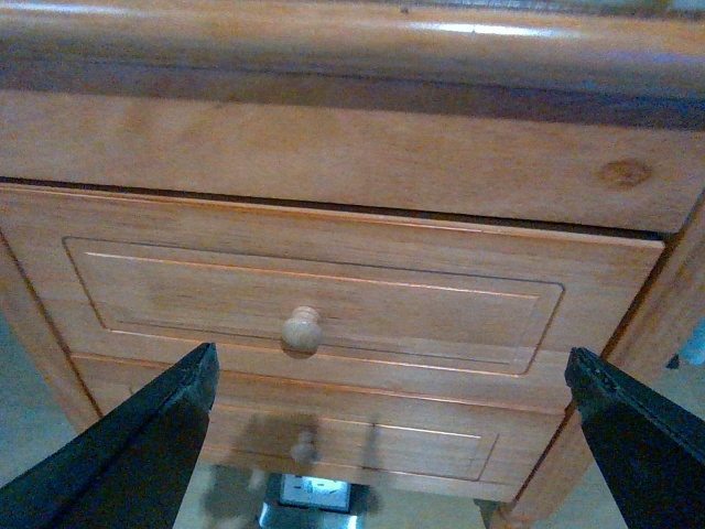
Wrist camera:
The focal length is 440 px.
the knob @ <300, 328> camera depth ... 27.5 centimeters
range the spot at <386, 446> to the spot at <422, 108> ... 28.4 centimeters
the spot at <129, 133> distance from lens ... 21.1 centimeters
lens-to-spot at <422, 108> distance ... 18.8 centimeters
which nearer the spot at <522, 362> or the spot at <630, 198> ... The spot at <630, 198>
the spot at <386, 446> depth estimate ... 37.0 centimeters
